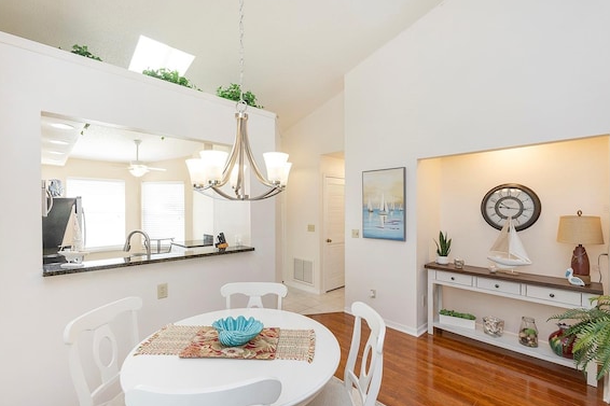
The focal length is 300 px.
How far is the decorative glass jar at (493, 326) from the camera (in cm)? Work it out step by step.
Edges: (482, 326), (504, 326)
True size: about 22.3 cm
Size in the image = 504 - 482 = 22 px
Depth = focal length * true size / size in the image = 300 * 22.3 / 22 = 304.1 cm
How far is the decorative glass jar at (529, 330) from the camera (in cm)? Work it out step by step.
Edges: (528, 316), (528, 347)
True size: about 29.2 cm
Size in the image = 347 - 316 = 31 px
Depth = focal length * true size / size in the image = 300 * 29.2 / 31 = 282.6 cm
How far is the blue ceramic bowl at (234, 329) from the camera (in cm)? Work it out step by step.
Edges: (214, 330), (264, 326)
True size: about 25.3 cm
Size in the image = sqrt((264 - 214)^2 + (330 - 326)^2) = 50 px
Depth = focal length * true size / size in the image = 300 * 25.3 / 50 = 151.8 cm
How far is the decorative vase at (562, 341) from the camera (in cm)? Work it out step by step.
Edges: (561, 323), (562, 357)
True size: about 29.8 cm
Size in the image = sqrt((562 - 561)^2 + (357 - 323)^2) = 34 px
Depth = focal length * true size / size in the image = 300 * 29.8 / 34 = 262.9 cm
